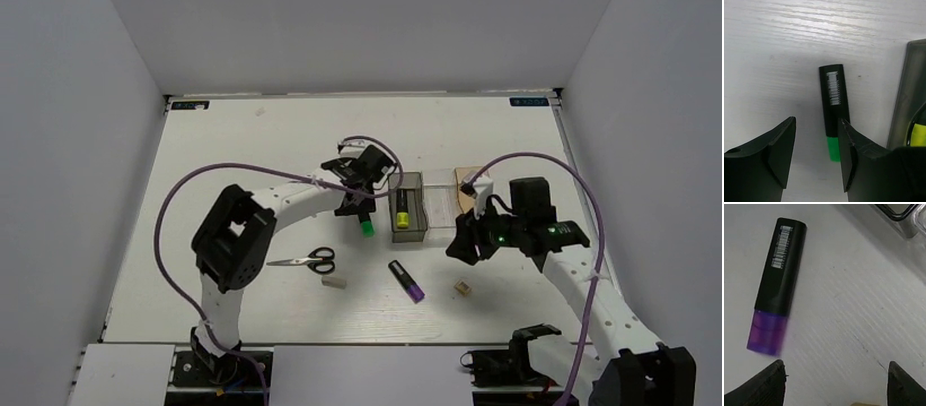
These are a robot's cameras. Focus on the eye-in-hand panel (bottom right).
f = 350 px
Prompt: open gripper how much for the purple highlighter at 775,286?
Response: about 2.7 cm

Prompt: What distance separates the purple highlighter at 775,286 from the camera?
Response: about 26.1 cm

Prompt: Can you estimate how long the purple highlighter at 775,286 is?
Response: about 10.4 cm

